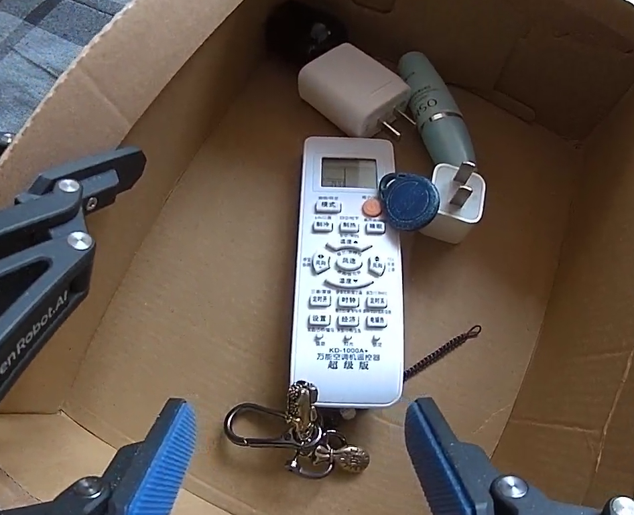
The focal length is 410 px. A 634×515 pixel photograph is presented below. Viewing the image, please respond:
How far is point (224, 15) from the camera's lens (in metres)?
0.167

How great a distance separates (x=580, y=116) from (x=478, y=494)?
23.1 centimetres

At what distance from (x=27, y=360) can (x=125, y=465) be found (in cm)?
3.3

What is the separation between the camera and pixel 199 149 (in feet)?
0.733

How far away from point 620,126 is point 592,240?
0.069 meters

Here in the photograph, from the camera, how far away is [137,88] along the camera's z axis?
143 millimetres

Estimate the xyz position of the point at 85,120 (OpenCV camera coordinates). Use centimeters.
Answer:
(-8.3, -5.2, 12.7)

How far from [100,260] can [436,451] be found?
0.165 meters

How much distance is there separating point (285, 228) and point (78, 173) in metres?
0.110

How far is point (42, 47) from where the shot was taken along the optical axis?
26.4cm

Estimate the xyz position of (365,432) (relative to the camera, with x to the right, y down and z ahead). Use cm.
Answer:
(2.3, 8.1, 17.9)

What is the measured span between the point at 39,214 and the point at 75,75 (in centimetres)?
5.6

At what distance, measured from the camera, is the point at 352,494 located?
171mm

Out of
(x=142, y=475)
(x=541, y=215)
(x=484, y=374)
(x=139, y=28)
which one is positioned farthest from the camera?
(x=541, y=215)

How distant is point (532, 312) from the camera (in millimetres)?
194

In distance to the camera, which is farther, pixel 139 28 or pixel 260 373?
pixel 260 373

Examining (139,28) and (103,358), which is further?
(103,358)

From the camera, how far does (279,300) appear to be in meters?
0.198

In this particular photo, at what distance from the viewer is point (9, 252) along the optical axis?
0.289 ft

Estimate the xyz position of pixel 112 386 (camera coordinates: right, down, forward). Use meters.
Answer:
(-0.106, 0.065, 0.187)

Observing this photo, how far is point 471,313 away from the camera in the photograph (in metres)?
0.194

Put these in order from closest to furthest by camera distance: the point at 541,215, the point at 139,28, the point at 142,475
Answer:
1. the point at 142,475
2. the point at 139,28
3. the point at 541,215
